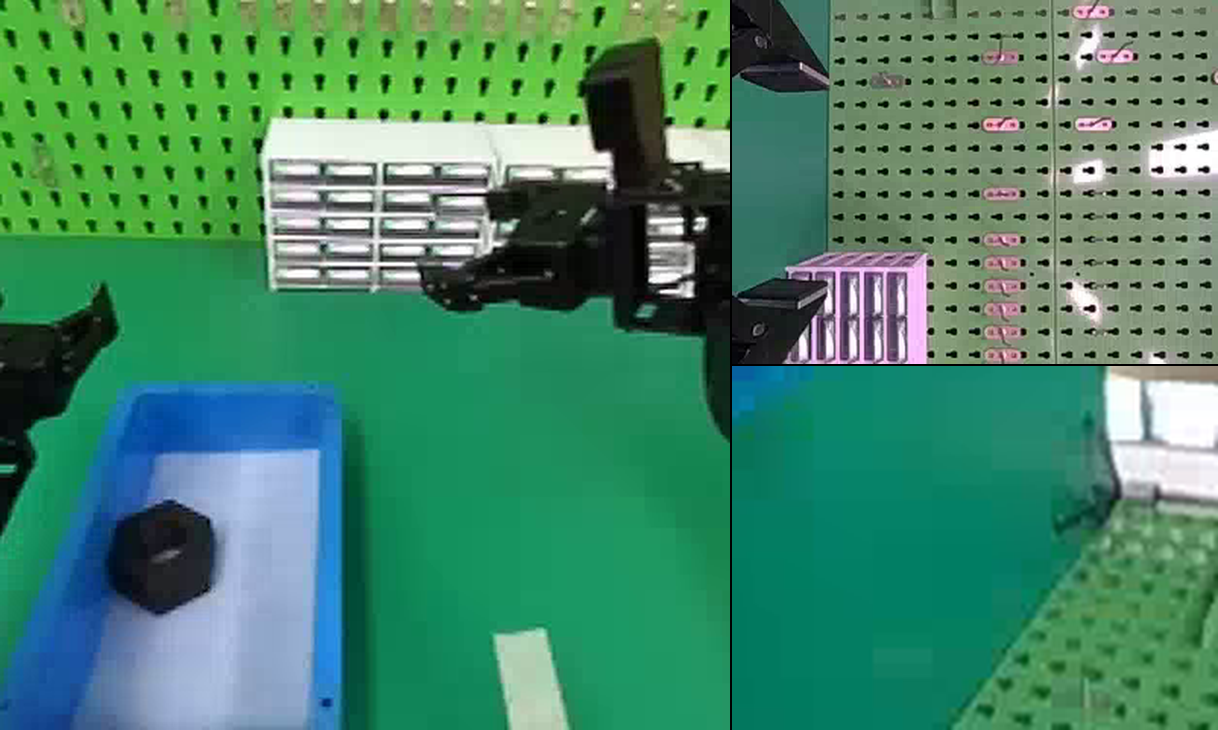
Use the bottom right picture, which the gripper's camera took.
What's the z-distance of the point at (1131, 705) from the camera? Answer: 36.4 inches
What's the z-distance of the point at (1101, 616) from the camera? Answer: 42.5 inches
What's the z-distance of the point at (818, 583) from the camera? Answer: 27.8 inches
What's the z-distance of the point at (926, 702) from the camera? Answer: 34.8 inches
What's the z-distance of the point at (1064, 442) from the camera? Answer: 43.7 inches
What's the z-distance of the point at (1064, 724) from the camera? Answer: 36.2 inches
